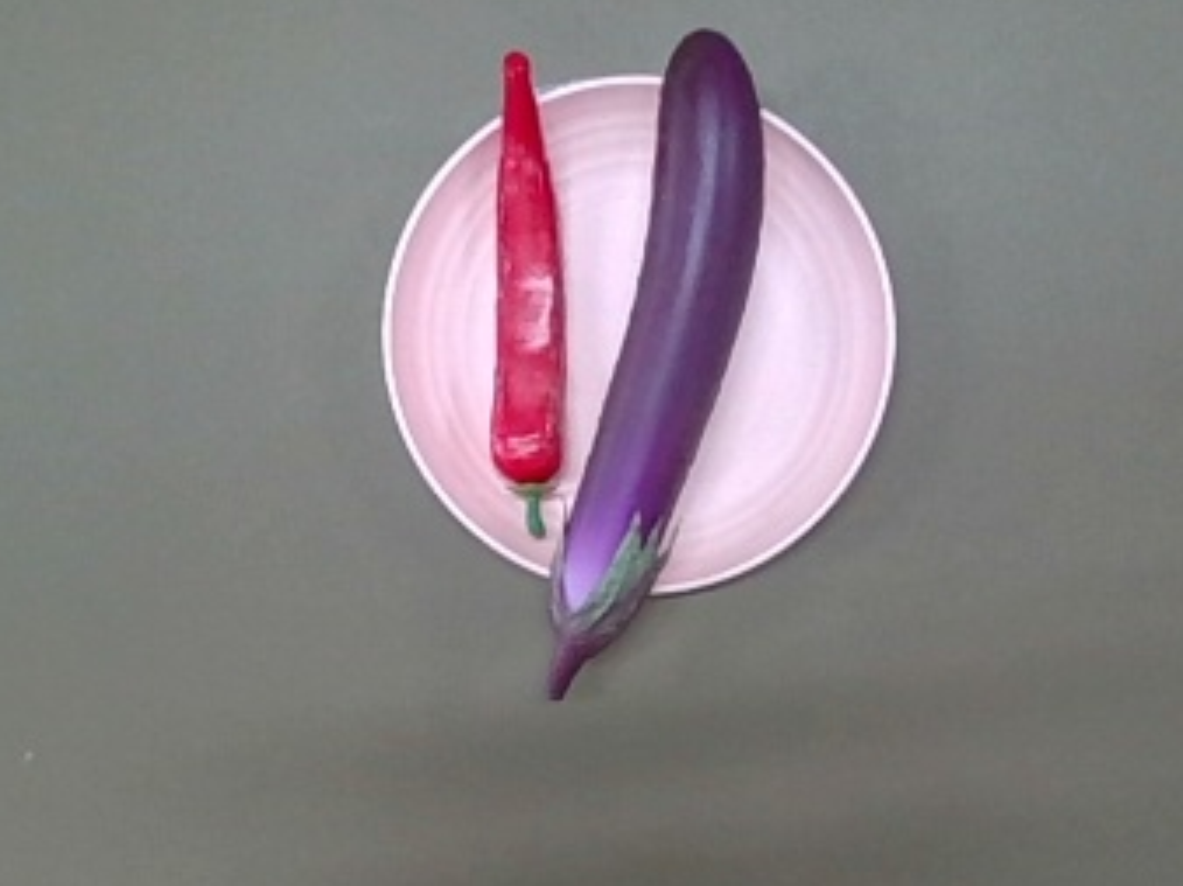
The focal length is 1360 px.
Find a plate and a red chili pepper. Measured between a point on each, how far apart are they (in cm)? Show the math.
Plate: at (792, 428), depth: about 53.6 cm
Red chili pepper: at (530, 274), depth: about 51.4 cm
Gap in the image plane: about 11.6 cm
Depth gap = 53.6 - 51.4 = 2.2 cm
Total distance = sqrt(gap in the image plane^2 + depth gap^2) = sqrt(11.6^2 + 2.2^2) = 11.8 cm
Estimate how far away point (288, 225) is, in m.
0.543
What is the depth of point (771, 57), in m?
0.531
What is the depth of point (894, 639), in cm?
55.5
